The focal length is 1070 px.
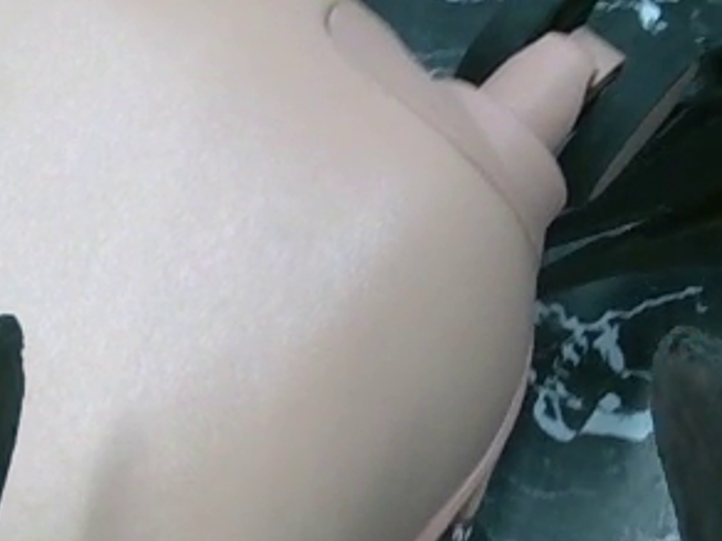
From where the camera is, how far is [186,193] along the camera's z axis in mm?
218

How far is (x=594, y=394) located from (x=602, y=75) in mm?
200

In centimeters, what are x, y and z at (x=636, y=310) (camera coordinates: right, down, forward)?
(11.6, 1.6, 45.3)

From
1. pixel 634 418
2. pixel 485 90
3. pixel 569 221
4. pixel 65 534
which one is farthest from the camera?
pixel 634 418

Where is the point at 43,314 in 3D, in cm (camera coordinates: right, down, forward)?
(-6.4, 0.9, 21.5)

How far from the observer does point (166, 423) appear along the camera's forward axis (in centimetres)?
21.3

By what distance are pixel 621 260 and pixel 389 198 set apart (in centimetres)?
13.6

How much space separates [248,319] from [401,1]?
320mm

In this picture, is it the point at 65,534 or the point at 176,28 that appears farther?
the point at 176,28

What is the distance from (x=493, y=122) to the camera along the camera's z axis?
9.53 inches

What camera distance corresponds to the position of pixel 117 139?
0.222 m

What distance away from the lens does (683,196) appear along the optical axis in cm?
31.3

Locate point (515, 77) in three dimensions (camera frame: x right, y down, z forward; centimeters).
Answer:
(3.7, -4.6, 25.3)

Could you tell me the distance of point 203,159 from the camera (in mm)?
220

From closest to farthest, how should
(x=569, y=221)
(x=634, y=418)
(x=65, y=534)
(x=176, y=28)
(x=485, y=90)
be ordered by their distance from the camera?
(x=65, y=534) < (x=176, y=28) < (x=485, y=90) < (x=569, y=221) < (x=634, y=418)

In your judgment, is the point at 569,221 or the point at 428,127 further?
the point at 569,221

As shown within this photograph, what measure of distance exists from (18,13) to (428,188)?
98 mm

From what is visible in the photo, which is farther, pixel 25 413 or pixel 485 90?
pixel 485 90

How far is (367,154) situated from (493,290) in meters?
0.042

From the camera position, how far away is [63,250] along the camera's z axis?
0.217 m

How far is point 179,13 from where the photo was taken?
0.231 meters

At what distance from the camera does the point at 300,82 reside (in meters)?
0.228

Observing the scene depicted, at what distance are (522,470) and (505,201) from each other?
0.218m
